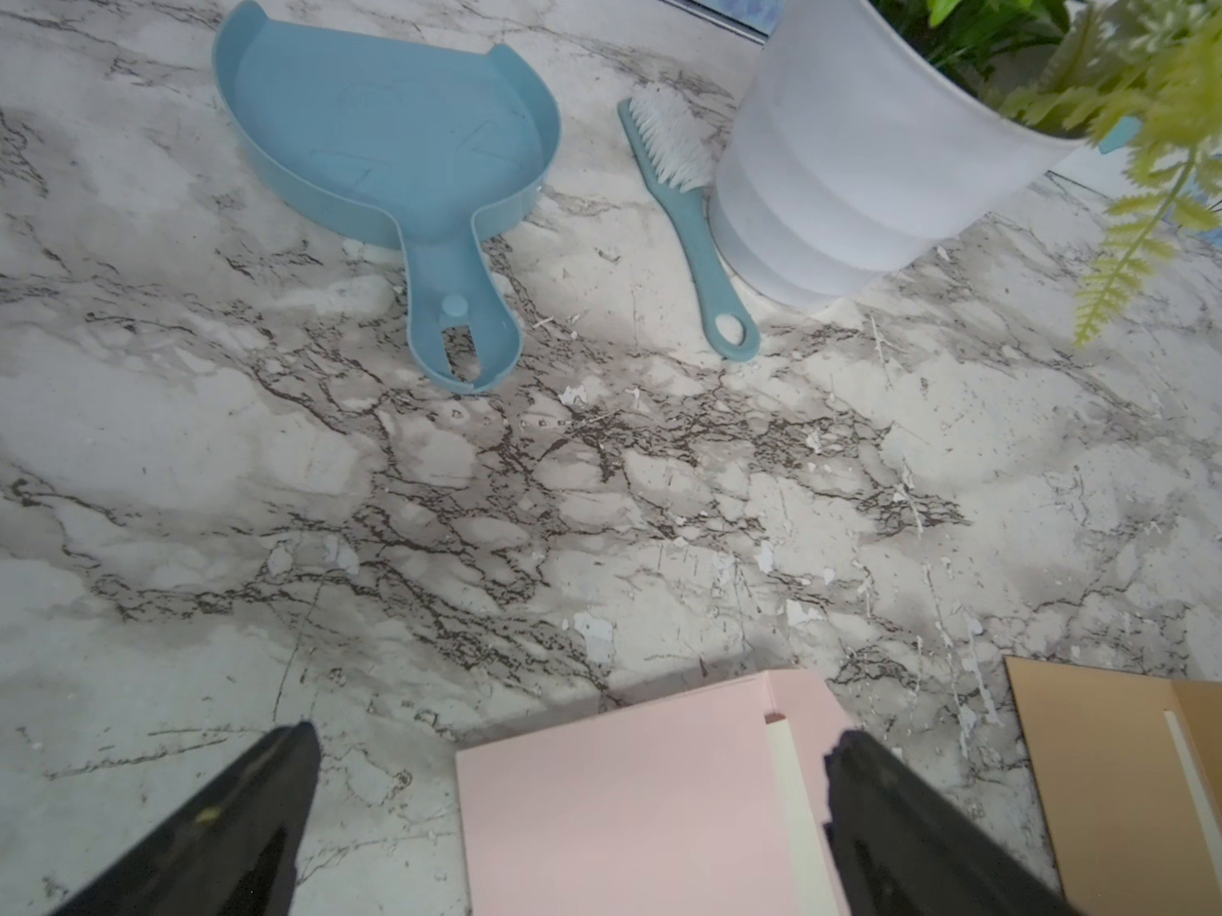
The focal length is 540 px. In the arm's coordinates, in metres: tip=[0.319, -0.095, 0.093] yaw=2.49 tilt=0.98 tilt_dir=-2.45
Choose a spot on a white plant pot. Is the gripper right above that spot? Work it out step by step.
White plant pot: at (869, 160)
Going straight down, the gripper lands at: (481, 745)
Error right in the picture ≈ 0.113 m
Error up in the picture ≈ 0.175 m
Picture right, in the arm's axes = (cos(yaw), sin(yaw)) = (cos(2.49), sin(2.49)) = (-0.795, 0.606)
Picture up, in the arm's axes = (-sin(yaw), cos(yaw)) = (-0.606, -0.795)
Move = error right × picture right + error up × picture up = 0.113 × (-0.795, 0.606) + 0.175 × (-0.606, -0.795) = (-0.196, -0.071) m
Goal = tip + move = (0.319, -0.095) + (-0.196, -0.071) = (0.123, -0.166) m
Distance to move = √((-0.196)² + (-0.071)²) = 0.208 m
Lined up (within 0.02 m)? 0.208 ≥ 0.02, so no
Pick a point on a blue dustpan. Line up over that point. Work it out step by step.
Blue dustpan: at (399, 137)
Going straight down, the gripper lands at: (481, 745)
Error right in the picture ≈ -0.054 m
Error up in the picture ≈ 0.221 m
Picture right, in the arm's axes = (cos(yaw), sin(yaw)) = (cos(2.49), sin(2.49)) = (-0.795, 0.606)
Picture up, in the arm's axes = (-sin(yaw), cos(yaw)) = (-0.606, -0.795)
Move = error right × picture right + error up × picture up = -0.054 × (-0.795, 0.606) + 0.221 × (-0.606, -0.795) = (-0.091, -0.208) m
Goal = tip + move = (0.319, -0.095) + (-0.091, -0.208) = (0.228, -0.303) m
Distance to move = √((-0.091)² + (-0.208)²) = 0.227 m
Lined up to begin with (within 0.02 m)? 0.227 ≥ 0.02, so no
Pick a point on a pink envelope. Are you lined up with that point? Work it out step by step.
Pink envelope: at (623, 813)
Going straight down, the gripper lands at: (481, 745)
Error right in the picture ≈ 0.046 m
Error up in the picture ≈ -0.019 m
Picture right, in the arm's axes = (cos(yaw), sin(yaw)) = (cos(2.49), sin(2.49)) = (-0.795, 0.606)
Picture up, in the arm's axes = (-sin(yaw), cos(yaw)) = (-0.606, -0.795)
Move = error right × picture right + error up × picture up = 0.046 × (-0.795, 0.606) + (-0.019) × (-0.606, -0.795) = (-0.025, 0.043) m
Goal = tip + move = (0.319, -0.095) + (-0.025, 0.043) = (0.294, -0.052) m
Distance to move = √((-0.025)² + 0.043²) = 0.050 m
Lined up (within 0.02 m)? 0.050 ≥ 0.02, so no
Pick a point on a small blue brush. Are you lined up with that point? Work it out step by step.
Small blue brush: at (655, 113)
Going straight down, the gripper lands at: (481, 745)
Error right in the picture ≈ 0.073 m
Error up in the picture ≈ 0.286 m
Picture right, in the arm's axes = (cos(yaw), sin(yaw)) = (cos(2.49), sin(2.49)) = (-0.795, 0.606)
Picture up, in the arm's axes = (-sin(yaw), cos(yaw)) = (-0.606, -0.795)
Move = error right × picture right + error up × picture up = 0.073 × (-0.795, 0.606) + 0.286 × (-0.606, -0.795) = (-0.231, -0.183) m
Goal = tip + move = (0.319, -0.095) + (-0.231, -0.183) = (0.088, -0.278) m
Distance to move = √((-0.231)² + (-0.183)²) = 0.295 m
Lined up (within 0.02 m)? 0.295 ≥ 0.02, so no
